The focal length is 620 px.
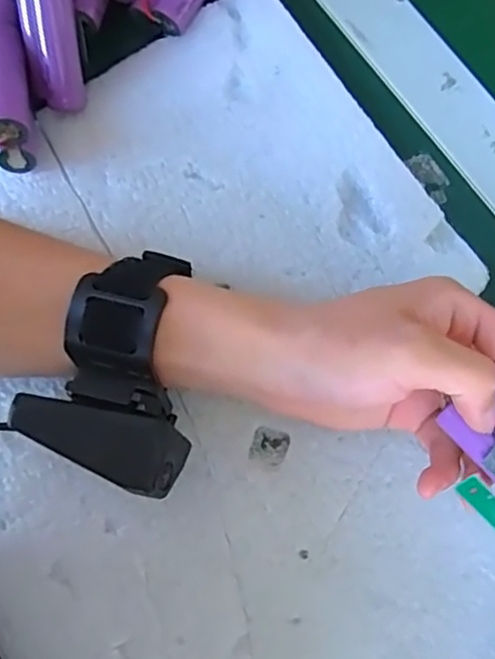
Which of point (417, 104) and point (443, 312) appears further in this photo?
point (417, 104)

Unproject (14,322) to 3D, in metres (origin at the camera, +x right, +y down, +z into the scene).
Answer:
(-0.089, -0.002, 0.263)

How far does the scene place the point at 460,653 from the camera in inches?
10.01

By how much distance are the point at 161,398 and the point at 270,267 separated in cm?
8.5

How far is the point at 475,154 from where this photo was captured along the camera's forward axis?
1.031 feet

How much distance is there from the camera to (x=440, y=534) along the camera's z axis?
26.6cm

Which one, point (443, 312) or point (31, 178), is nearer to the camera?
point (443, 312)

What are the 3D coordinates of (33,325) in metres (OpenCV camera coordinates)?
(-0.082, -0.001, 0.264)

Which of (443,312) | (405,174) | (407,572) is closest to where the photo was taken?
(443,312)

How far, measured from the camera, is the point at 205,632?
0.275 meters

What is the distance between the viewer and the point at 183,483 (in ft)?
0.958

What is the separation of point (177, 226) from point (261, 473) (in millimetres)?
129

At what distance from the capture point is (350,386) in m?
0.223

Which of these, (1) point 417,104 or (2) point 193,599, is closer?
(2) point 193,599

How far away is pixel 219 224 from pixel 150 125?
0.212 ft

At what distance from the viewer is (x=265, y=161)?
0.318 meters

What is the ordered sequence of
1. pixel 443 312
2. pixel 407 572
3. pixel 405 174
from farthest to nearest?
pixel 405 174
pixel 407 572
pixel 443 312

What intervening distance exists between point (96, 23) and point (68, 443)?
0.222 m

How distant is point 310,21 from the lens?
1.170 ft

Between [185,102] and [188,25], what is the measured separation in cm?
4.7

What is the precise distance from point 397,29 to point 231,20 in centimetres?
9.1

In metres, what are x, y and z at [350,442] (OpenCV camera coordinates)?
(0.048, 0.052, 0.284)

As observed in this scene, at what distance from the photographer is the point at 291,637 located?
0.882 feet
